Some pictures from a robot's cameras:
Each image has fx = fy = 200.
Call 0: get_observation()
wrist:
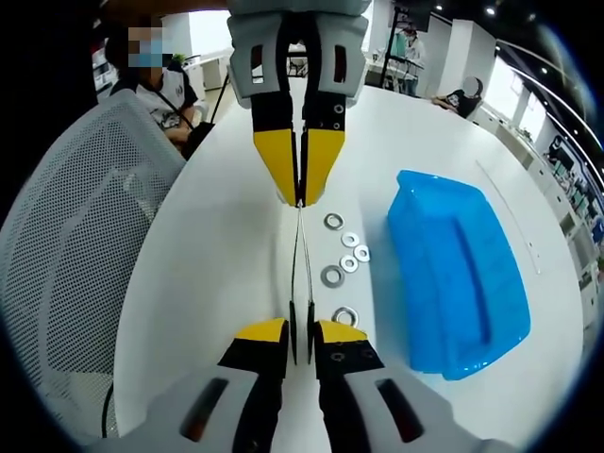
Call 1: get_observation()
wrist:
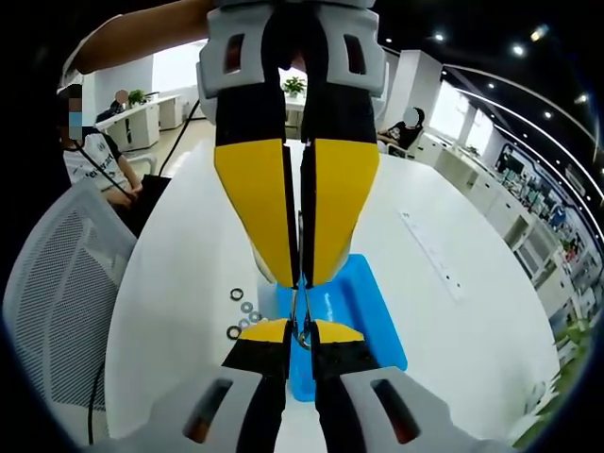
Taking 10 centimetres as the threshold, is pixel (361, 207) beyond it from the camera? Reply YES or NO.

NO.

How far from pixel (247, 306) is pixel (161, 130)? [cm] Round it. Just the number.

453

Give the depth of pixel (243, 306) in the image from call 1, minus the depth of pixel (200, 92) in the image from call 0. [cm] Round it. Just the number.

-222

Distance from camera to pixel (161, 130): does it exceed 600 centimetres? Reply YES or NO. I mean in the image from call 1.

NO.

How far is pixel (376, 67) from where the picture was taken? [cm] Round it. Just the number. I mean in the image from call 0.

149

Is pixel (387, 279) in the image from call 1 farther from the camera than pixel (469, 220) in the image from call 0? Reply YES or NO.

YES.

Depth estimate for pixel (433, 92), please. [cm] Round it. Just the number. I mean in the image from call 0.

281

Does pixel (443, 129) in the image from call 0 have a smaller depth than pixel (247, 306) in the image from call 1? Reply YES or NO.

NO.

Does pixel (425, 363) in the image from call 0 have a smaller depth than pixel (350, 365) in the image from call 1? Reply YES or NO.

NO.

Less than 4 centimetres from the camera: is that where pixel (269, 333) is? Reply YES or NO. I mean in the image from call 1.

NO.

